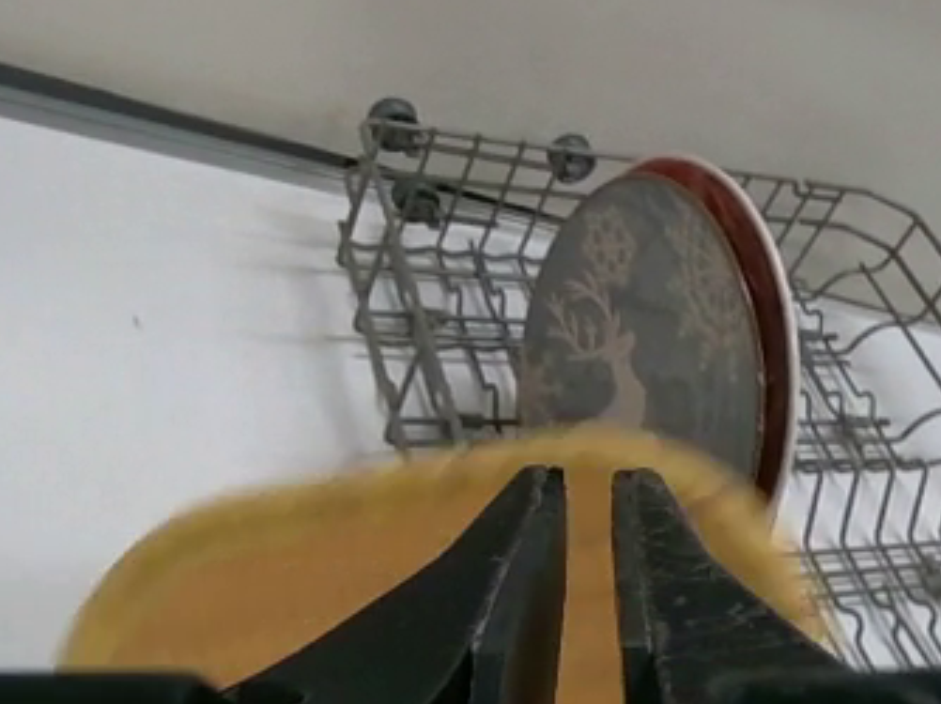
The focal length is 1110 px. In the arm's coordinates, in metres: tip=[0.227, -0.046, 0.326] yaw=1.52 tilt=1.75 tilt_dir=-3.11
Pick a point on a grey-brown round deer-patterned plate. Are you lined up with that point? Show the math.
Grey-brown round deer-patterned plate: pixel (640, 322)
Where the gripper would land if lowered vertically: below the image
Offset right in the image ≈ 0.087 m
Offset up in the image ≈ 0.294 m
Image right, in the arm's axes = (cos(yaw), sin(yaw)) = (cos(1.52), sin(1.52)) = (0.051, 0.999)
Image up, in the arm's axes = (-sin(yaw), cos(yaw)) = (-0.999, 0.051)
Move = offset right · image right + offset up · image up = 0.087 · (0.051, 0.999) + 0.294 · (-0.999, 0.051) = (-0.289, 0.102) m
New position = tip + move = (0.227, -0.046) + (-0.289, 0.102) = (-0.062, 0.056) m
Distance to move = √((-0.289)² + 0.102²) = 0.306 m
Lined up (within 0.02 m)? 0.306 ≥ 0.02, so no
